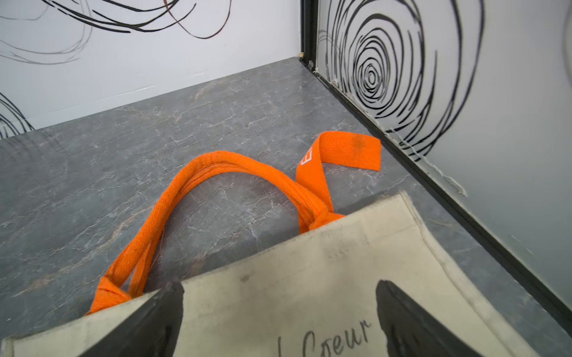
how far apart the spot at pixel (486, 136) and the beige canvas bag at pixel (309, 262)
I need it in metres.
0.221 meters
how far apart the spot at pixel (312, 149) and the spot at pixel (418, 283)
I need it in metres.
0.154 meters
how far apart the spot at pixel (132, 23) and the spot at pixel (313, 159)
I need it in metres.
0.422 meters
how far apart the spot at pixel (110, 16) and the spot at pixel (348, 230)
I need it in metres.
0.511 meters
